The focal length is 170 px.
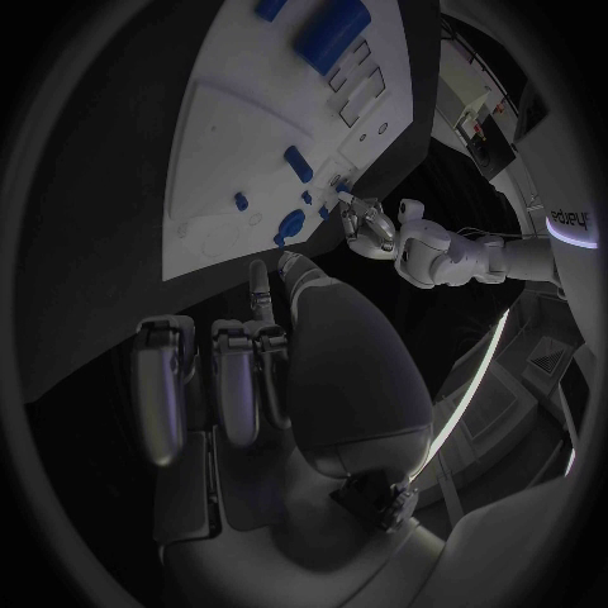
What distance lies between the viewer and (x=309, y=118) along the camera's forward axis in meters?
0.15

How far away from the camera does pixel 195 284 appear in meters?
0.29

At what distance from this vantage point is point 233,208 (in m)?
0.19

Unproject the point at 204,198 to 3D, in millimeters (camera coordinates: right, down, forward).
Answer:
(-97, -86, 145)

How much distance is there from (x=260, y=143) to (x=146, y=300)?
0.26 meters

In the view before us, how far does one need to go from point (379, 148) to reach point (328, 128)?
0.18 metres

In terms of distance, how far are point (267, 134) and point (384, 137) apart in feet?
0.86

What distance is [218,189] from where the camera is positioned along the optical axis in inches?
5.88

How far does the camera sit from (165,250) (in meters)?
0.17

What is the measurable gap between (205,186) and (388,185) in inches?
25.75

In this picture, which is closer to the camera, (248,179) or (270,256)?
(248,179)

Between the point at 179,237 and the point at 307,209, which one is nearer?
the point at 179,237

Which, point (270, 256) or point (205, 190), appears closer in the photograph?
point (205, 190)

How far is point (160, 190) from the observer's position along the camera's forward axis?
12.1 centimetres

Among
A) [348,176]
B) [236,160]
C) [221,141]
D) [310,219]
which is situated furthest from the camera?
[310,219]

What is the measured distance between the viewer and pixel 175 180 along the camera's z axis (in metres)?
0.11

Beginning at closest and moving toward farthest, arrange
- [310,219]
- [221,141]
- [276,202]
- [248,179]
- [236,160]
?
[221,141] → [236,160] → [248,179] → [276,202] → [310,219]

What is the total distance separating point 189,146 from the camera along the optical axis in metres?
0.10

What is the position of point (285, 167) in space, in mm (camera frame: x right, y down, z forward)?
(-17, -134, 185)

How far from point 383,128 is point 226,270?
1.236 feet

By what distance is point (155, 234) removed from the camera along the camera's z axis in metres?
0.15

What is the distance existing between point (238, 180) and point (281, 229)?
0.548ft

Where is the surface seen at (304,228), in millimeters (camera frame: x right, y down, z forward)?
(12, -153, 418)
